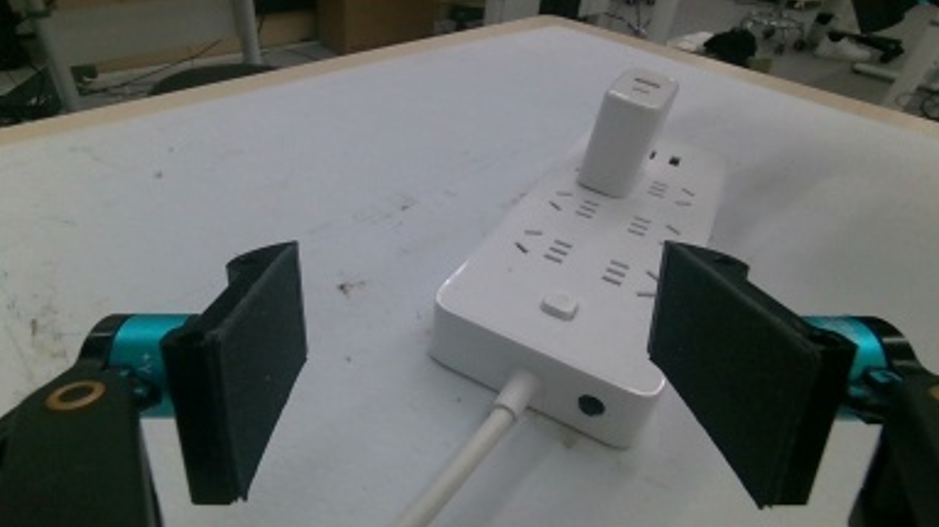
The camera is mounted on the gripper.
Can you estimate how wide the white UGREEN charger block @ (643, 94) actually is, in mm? It measures about 29 mm.
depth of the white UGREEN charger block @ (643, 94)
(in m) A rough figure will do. Depth: 0.25 m.
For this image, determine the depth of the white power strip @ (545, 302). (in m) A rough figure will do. 0.20 m or so.
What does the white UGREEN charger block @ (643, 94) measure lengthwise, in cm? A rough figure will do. I'd say 6 cm.
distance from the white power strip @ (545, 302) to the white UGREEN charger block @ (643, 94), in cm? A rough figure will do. Estimated: 12 cm.
